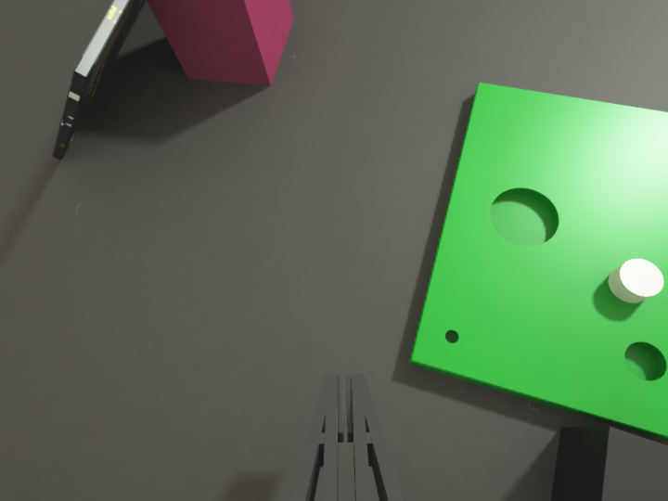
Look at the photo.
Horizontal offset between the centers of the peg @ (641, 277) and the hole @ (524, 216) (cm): 4.6cm
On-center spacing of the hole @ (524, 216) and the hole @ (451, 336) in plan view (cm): 6.0cm
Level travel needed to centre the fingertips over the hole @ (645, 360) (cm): 10.6cm
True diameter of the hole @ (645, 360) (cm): 1.4cm
